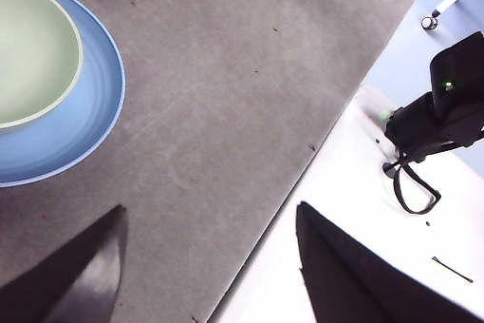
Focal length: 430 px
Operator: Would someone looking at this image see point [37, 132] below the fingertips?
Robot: No
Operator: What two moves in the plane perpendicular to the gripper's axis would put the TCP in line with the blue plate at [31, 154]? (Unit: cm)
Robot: 12.8 cm to the left / 6.2 cm down
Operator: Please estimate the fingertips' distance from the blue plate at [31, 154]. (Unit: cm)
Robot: About 22.0 cm
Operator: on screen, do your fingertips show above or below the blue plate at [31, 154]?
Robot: Below
